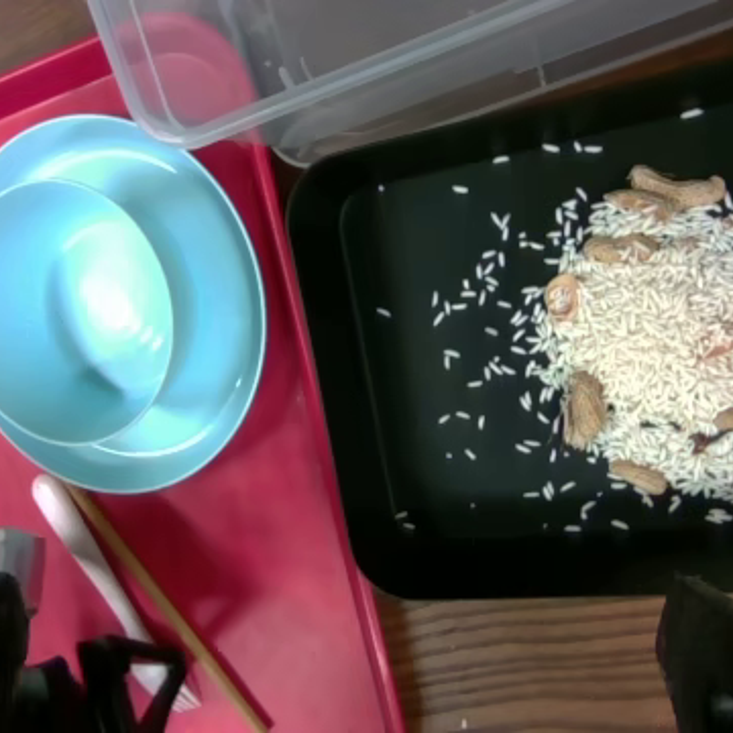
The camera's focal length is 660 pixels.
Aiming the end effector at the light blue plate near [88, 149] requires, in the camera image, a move up.
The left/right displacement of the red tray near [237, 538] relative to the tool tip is 5.6 centimeters left.
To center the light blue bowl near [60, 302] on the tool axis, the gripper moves 15.0 centimeters left and 4.2 centimeters down.
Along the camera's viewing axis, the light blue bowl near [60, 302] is 34.6 centimeters out.
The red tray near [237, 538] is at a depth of 34.5 centimeters.
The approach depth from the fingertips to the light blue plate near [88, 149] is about 25.9 centimeters.
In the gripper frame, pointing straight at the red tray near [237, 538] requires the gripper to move down.
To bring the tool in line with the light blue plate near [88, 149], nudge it left.
